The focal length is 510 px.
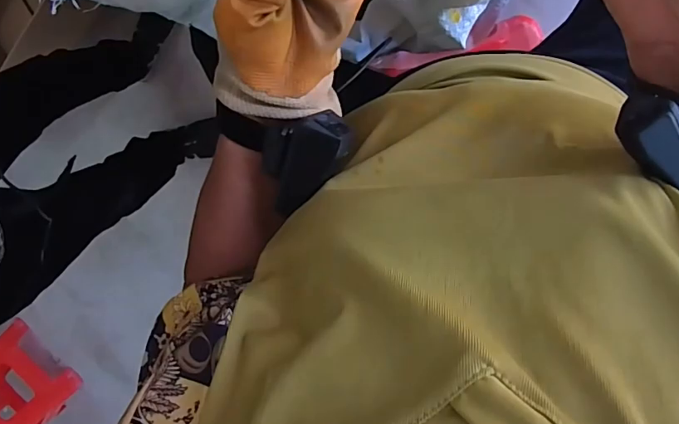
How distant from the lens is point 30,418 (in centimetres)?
178.5

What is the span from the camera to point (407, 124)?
333 millimetres

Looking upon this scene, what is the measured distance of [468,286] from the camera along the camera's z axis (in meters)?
0.222

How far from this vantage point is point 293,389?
215 mm

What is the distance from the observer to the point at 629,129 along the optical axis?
22.0cm

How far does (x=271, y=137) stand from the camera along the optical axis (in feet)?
1.015

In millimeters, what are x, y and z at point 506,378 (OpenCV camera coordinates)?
(62, 63, 177)

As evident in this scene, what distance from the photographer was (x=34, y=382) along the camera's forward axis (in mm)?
1825

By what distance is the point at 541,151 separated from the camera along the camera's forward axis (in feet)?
0.935

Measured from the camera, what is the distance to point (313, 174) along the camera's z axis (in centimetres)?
31.1
